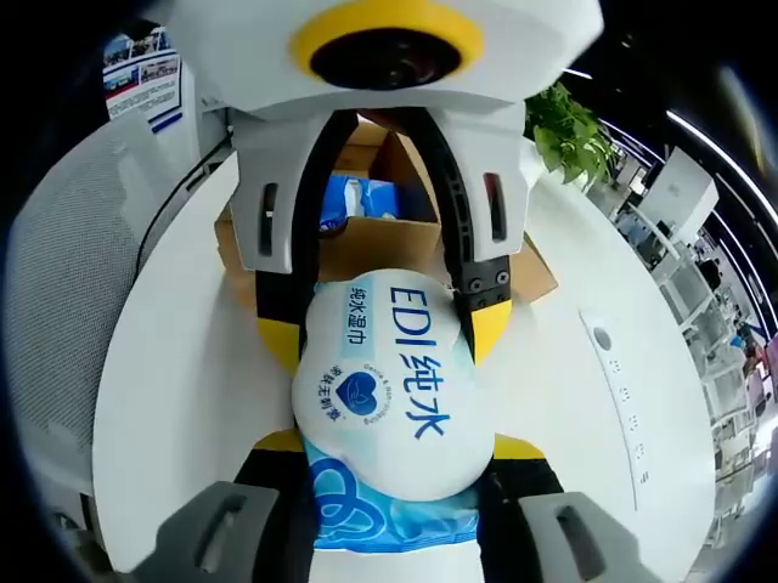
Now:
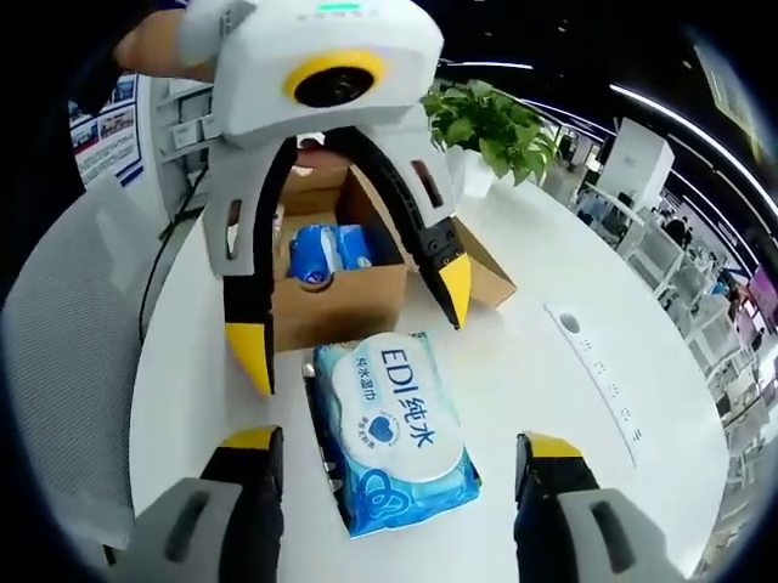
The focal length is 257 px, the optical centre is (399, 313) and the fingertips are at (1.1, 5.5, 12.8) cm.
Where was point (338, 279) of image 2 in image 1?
[353, 225]
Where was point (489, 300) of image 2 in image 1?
[526, 292]
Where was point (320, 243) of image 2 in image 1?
[343, 193]
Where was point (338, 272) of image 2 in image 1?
[355, 218]
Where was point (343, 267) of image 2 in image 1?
[363, 216]
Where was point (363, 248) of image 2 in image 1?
[393, 205]
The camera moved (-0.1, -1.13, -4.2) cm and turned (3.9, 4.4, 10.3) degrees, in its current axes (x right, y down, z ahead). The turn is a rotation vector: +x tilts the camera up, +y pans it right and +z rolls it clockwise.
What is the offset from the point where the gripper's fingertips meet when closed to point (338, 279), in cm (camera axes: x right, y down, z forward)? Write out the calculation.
Same point in image 1: (353, 225)
Lens distortion: too large to triangulate
Estimated depth ≈ 19.5 cm
Right of the camera ≈ -4.8 cm
Down from the camera ≈ -2.6 cm
From the fingertips = (right, down, depth) - fingertips = (-4.8, -2.6, 19.5) - (1.1, 5.5, 12.8) = (-5.9, -8.1, 6.7) cm
Would the fingertips close on that exact spot? no
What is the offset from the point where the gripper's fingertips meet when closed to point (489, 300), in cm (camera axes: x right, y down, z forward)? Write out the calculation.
Same point in image 1: (526, 292)
Lens distortion: too large to triangulate
Estimated depth ≈ 29.0 cm
Right of the camera ≈ 10.5 cm
Down from the camera ≈ -1.5 cm
From the fingertips = (right, down, depth) - fingertips = (10.5, -1.5, 29.0) - (1.1, 5.5, 12.8) = (9.4, -7.0, 16.2) cm
Would the fingertips close on that exact spot? no
